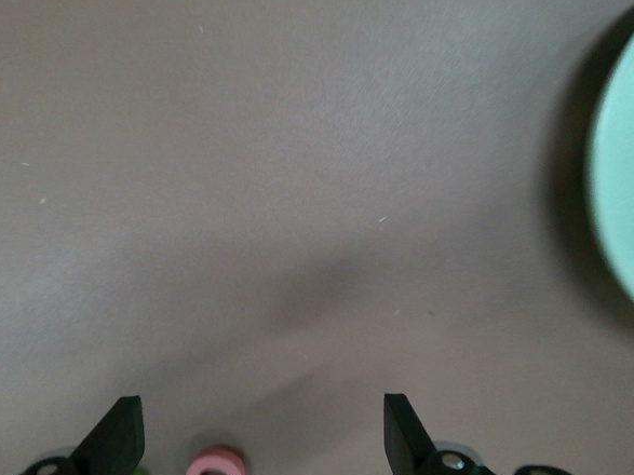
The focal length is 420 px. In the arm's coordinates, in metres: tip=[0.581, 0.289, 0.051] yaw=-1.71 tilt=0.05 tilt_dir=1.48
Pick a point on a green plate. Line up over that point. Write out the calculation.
Green plate: pixel (610, 151)
Where the gripper would land: (274, 350)
Offset right in the picture ≈ 0.156 m
Offset up in the picture ≈ 0.099 m
Picture right, in the arm's axes = (cos(yaw), sin(yaw)) = (cos(-1.71), sin(-1.71)) = (-0.139, -0.990)
Picture up, in the arm's axes = (-sin(yaw), cos(yaw)) = (0.990, -0.139)
Move = offset right * picture right + offset up * picture up = 0.156 * (-0.139, -0.990) + 0.099 * (0.990, -0.139) = (0.076, -0.168) m
New position = tip + move = (0.581, 0.289) + (0.076, -0.168) = (0.657, 0.121) m
Distance to move = sqrt(0.076^2 + (-0.168)^2) = 0.184 m
Already lined up (within 0.02 m)? 0.184 >= 0.02, so no
